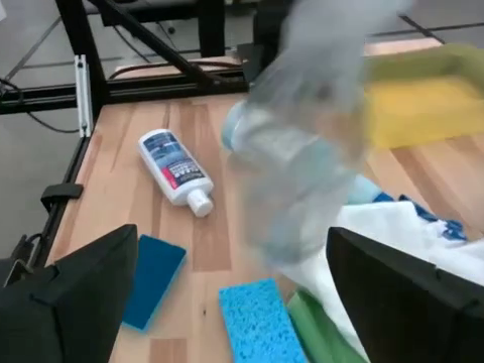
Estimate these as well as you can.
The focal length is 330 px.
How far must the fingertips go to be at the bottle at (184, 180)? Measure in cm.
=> Roughly 34.4cm.
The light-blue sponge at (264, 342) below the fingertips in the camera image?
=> Yes.
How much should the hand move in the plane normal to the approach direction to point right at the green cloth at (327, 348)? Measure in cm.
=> To line the gripper up with the green cloth at (327, 348) in its own frame, it should move 10.7cm to the right and 20.0cm down.
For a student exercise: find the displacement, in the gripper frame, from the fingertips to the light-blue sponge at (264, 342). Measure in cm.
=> Move 4.7cm to the right, 19.2cm down and 14.0cm forward.
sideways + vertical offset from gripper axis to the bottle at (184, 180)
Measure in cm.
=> To line the gripper up with the bottle at (184, 180) in its own frame, it should move 3.7cm to the left and 9.9cm down.
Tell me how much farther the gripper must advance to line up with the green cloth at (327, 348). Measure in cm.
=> 13.9cm in the pointing direction.
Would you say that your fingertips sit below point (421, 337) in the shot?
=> No.
